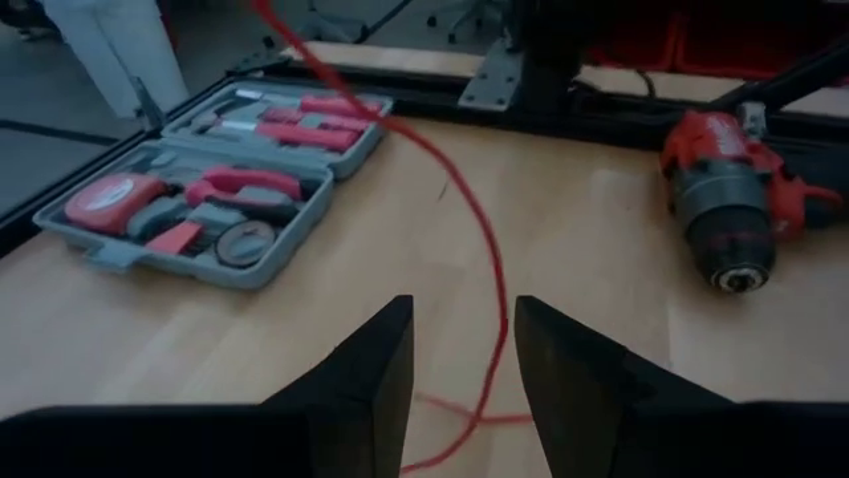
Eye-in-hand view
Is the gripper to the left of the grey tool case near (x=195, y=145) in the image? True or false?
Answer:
false
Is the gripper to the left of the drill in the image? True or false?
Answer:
true
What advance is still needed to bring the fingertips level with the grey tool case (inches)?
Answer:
11.9
